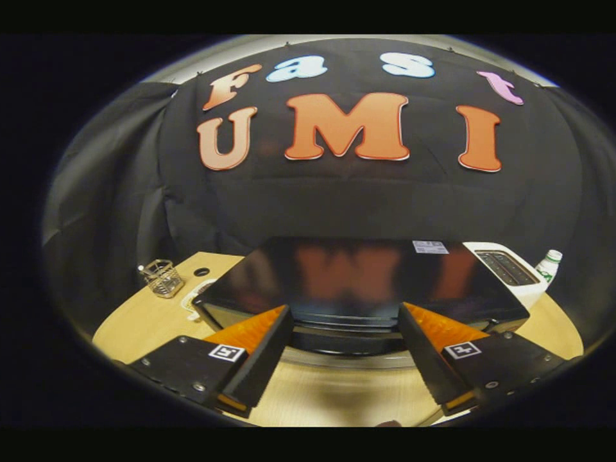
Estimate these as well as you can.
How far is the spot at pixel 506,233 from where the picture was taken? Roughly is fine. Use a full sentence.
From where the picture was taken, the spot at pixel 506,233 is about 56 cm away.
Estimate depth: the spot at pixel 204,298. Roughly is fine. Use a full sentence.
From where the picture was taken, the spot at pixel 204,298 is about 22 cm away.
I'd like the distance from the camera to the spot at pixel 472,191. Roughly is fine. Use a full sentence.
The camera sees the spot at pixel 472,191 at a depth of 55 cm.
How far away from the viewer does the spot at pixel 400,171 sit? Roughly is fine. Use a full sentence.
The depth of the spot at pixel 400,171 is 61 cm.
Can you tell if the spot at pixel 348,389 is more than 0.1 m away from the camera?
Yep
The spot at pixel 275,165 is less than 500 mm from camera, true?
Nope
